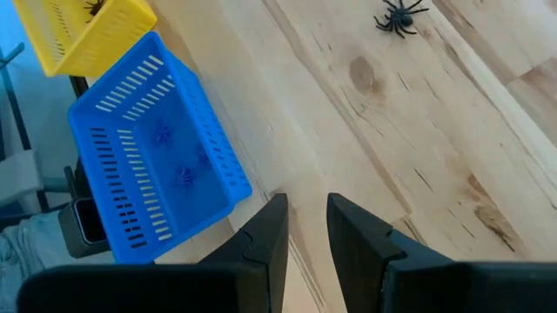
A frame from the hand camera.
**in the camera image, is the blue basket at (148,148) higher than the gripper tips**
yes

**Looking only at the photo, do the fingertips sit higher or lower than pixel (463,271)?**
higher

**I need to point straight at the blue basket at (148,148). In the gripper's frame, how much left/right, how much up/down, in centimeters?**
14.5 cm to the left, 3.5 cm down

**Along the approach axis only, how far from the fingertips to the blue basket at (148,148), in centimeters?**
16.9 cm

